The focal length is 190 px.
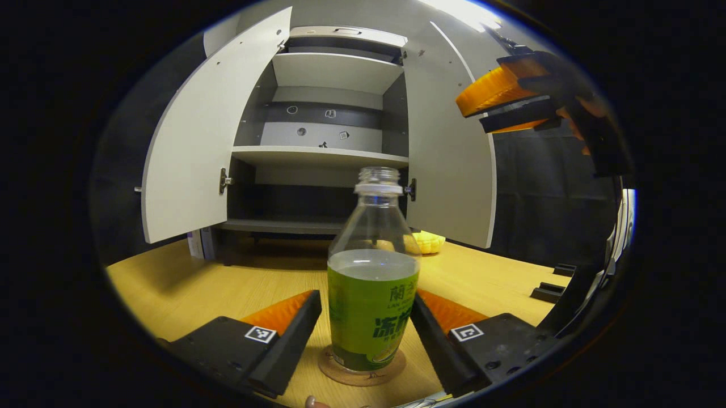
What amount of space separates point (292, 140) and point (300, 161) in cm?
20.0

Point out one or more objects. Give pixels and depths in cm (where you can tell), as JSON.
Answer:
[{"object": "round cork coaster", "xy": [340, 372]}, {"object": "cabinet shelf", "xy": [317, 155], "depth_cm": 40.4}, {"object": "clear bottle", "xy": [371, 295]}, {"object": "table", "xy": [227, 283], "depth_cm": 27.9}]

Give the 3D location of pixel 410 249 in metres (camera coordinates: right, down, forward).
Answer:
(0.030, 0.030, 0.106)

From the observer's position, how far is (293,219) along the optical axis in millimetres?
483

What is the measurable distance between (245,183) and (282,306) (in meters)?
0.50

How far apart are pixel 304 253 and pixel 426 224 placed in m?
0.40

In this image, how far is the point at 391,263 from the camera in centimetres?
9.7

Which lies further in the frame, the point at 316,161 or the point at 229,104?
the point at 316,161

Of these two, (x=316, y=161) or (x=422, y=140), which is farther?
(x=316, y=161)

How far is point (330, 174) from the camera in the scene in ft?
2.05

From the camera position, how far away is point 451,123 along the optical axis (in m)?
0.29

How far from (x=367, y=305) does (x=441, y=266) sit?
0.46 m

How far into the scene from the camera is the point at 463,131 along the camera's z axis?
0.26m

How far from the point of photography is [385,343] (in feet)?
0.30

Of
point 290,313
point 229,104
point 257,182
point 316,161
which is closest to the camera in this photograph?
point 290,313

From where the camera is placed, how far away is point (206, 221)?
0.827 feet

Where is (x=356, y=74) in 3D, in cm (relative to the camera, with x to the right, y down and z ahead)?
(-2.3, -59.2, 53.5)

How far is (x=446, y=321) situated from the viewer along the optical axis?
0.261 feet
